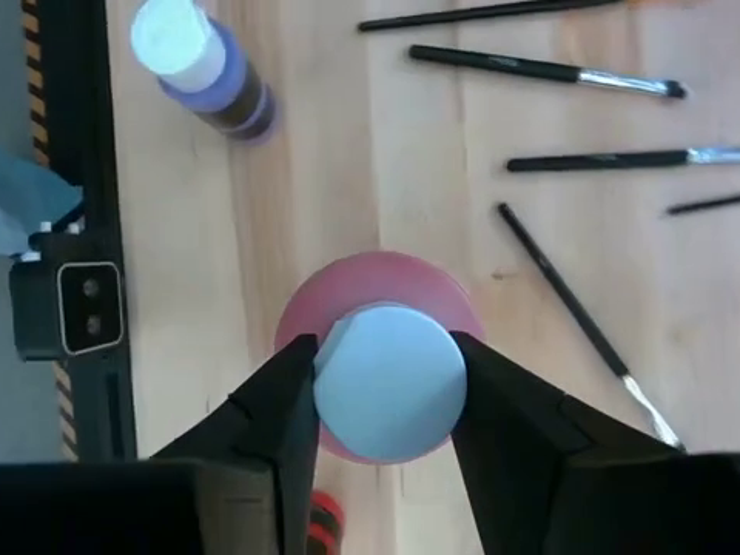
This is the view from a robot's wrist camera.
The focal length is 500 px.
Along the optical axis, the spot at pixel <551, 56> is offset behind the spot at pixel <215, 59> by 0.078 metres.
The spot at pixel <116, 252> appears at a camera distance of 0.261 metres.
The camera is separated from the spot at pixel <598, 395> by 0.257 metres.
